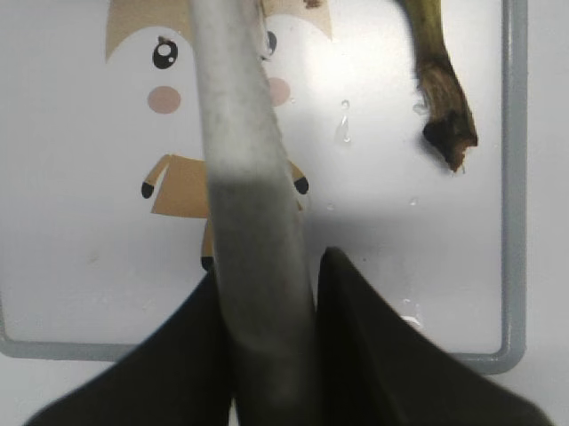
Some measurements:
[request] Estimate how far from the lens the spot at pixel (x=502, y=202) is. (Unit: centimetres)
[reply] 16.5 centimeters
[request] Give me the depth of the spot at pixel (x=211, y=311). (Unit: centimetres)
[reply] 8.8 centimeters
[request] which is nearer, the spot at pixel (x=306, y=353) or the spot at pixel (x=78, y=264)
[reply] The spot at pixel (x=306, y=353)
[request] How much distance separates the camera from the spot at pixel (x=143, y=183), in centimetres?
[reply] 18.7 centimeters
